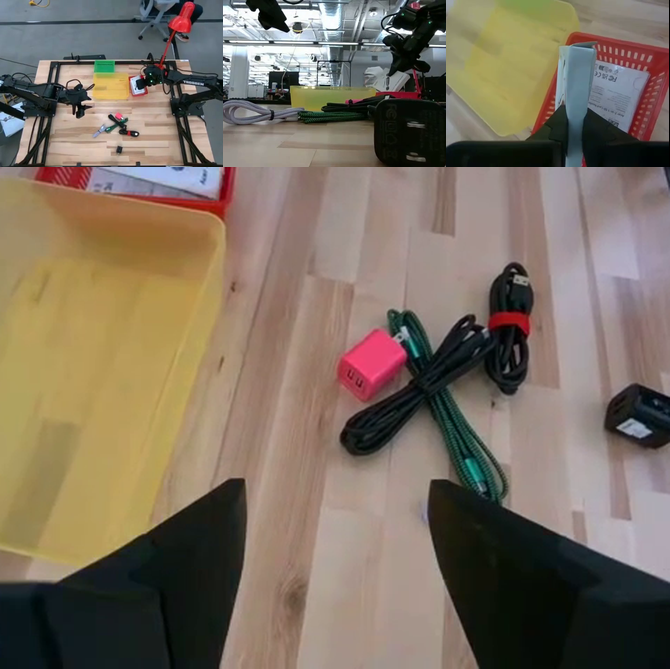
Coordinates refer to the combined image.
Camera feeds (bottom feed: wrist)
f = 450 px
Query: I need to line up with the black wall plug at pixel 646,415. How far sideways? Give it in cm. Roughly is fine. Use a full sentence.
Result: The lateral move that lines the hand up with the black wall plug at pixel 646,415 is 24 cm to the right.
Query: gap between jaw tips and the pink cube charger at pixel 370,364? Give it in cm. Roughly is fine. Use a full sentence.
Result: The straight-line distance between the gripper tips and the pink cube charger at pixel 370,364 is 23 cm.
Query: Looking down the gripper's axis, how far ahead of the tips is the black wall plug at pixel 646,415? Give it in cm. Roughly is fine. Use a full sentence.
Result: Along the gripper's pointing direction, the black wall plug at pixel 646,415 lies ahead of the fingertips by 21 cm.
